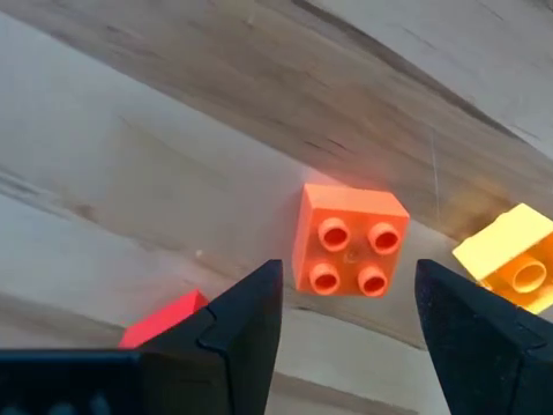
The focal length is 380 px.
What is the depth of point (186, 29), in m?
0.104
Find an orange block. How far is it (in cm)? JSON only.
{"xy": [351, 229], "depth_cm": 11.5}
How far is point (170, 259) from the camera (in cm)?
13.3
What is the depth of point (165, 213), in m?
0.125
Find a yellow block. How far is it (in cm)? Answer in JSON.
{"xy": [515, 256], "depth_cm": 12.4}
